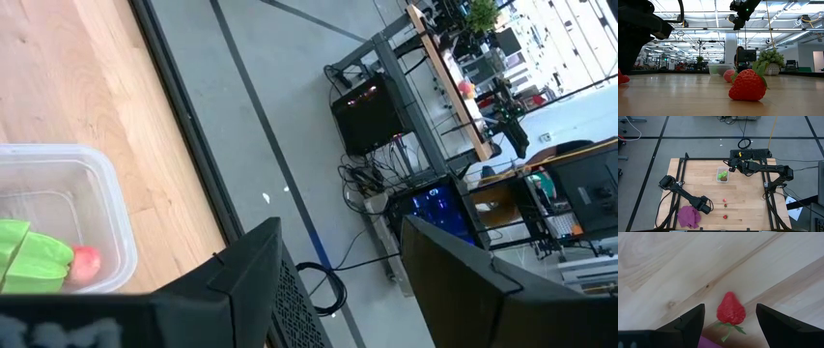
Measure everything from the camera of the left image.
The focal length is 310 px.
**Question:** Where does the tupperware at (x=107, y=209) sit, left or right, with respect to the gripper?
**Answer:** left

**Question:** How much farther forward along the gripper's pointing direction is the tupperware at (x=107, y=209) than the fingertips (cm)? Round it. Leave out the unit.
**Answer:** 14

